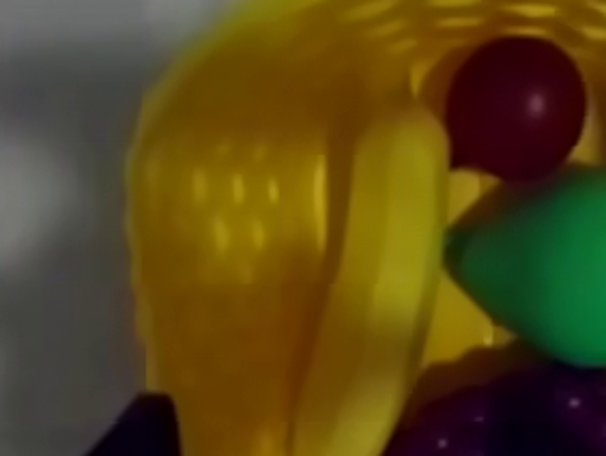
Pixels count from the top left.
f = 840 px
Q1. If the yellow basket seen at 215,229 were picked up and set down at the small red fruit seen at 514,104, which way would it have moved across the image: left or right?
A1. Right.

Q2. If the robot picked up the yellow basket seen at 215,229, which way would it have to carry it in the image to reach the banana, down or up?
A2. Down.

Q3. Toward the pear: must the banana shift left or right in the frame?
A3. Right.

Q4. Is the small red fruit seen at 514,104 too wide to go between the gripper's fingers at their full opening of 0.026 m? Yes or no?
A4. Yes.

Q5. Tell me whether the small red fruit seen at 514,104 needs to go down or up in the image to reach the banana.
A5. Down.

Q6. If the small red fruit seen at 514,104 were slid to the pear, which way would it move in the image, down or up?
A6. Down.

